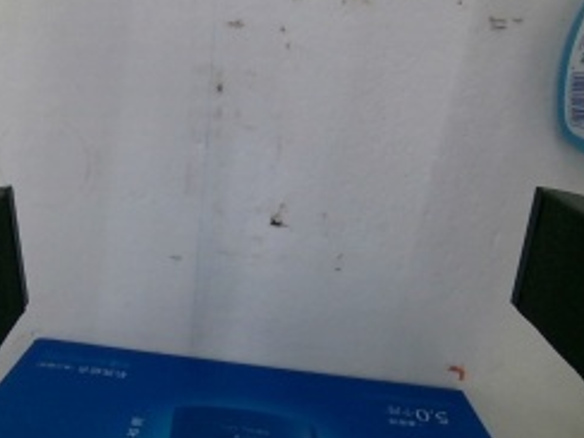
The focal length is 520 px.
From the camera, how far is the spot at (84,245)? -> 27.3 cm
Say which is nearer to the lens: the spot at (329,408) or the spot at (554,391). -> the spot at (329,408)
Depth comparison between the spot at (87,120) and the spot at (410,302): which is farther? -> the spot at (410,302)
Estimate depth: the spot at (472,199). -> 28.4 cm
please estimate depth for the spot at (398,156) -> 27.4 cm
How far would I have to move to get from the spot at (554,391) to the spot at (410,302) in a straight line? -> 10.1 cm
